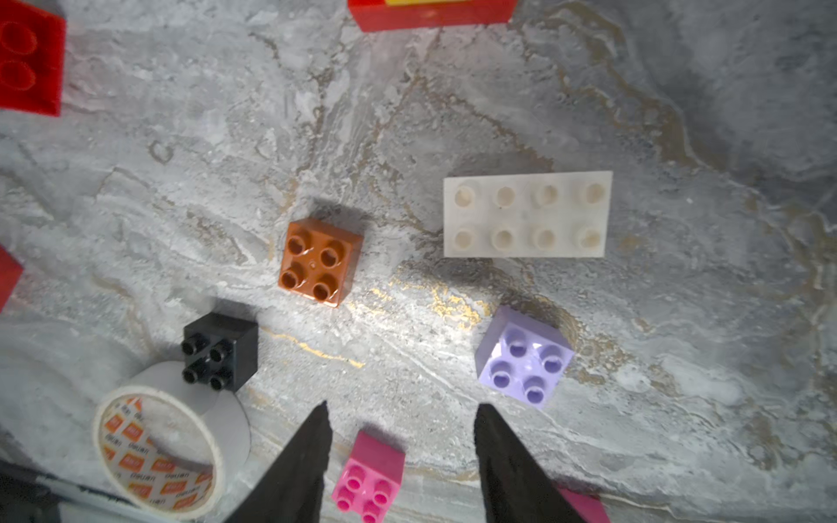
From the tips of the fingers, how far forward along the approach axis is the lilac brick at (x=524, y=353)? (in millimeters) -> Approx. 36 mm.
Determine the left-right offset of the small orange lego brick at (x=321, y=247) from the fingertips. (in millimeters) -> Best guess: 40 mm left.
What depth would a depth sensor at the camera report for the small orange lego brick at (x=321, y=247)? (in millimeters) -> The small orange lego brick at (x=321, y=247) sits about 136 mm away.
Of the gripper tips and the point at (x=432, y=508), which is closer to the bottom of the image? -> The point at (x=432, y=508) is closer to the bottom edge than the gripper tips.
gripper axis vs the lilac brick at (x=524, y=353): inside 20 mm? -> Nope
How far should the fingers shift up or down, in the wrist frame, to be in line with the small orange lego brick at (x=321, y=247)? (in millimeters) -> Looks like 30 mm up.
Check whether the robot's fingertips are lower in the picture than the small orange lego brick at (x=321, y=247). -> Yep.
